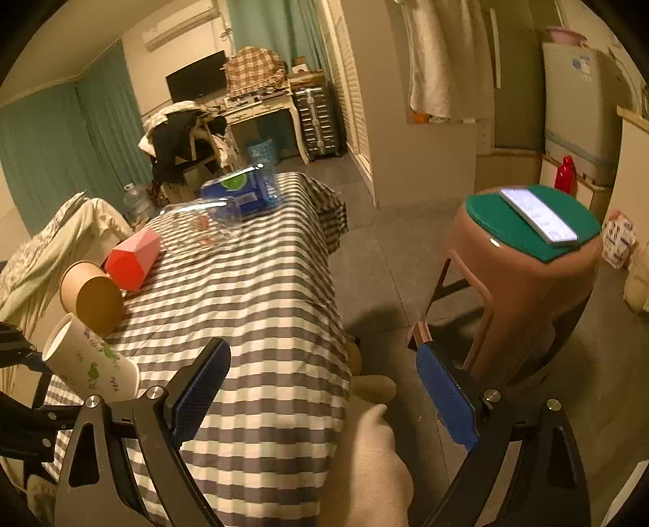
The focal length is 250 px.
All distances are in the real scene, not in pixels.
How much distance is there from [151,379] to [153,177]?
6.628 feet

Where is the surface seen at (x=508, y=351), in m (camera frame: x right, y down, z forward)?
(0.284, 0.123, 0.297)

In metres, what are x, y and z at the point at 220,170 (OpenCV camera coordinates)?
(-1.003, -0.979, 2.117)

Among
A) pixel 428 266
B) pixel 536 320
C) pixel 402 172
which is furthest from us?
pixel 402 172

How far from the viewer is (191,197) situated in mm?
1829

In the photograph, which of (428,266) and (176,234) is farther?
(428,266)

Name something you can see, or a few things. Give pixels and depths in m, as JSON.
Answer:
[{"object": "brown stool", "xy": [523, 276], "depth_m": 0.247}]

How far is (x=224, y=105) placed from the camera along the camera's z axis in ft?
6.244

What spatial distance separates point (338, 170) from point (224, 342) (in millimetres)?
1969

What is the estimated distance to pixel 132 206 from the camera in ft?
6.645

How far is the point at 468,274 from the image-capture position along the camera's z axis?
340mm

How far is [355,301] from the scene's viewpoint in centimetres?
85.2

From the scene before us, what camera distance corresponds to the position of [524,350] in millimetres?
282

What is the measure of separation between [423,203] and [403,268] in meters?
0.554

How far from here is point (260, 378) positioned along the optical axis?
0.149 meters

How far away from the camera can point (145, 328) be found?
0.694 ft

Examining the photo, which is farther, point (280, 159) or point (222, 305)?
point (280, 159)

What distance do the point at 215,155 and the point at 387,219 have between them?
1367mm
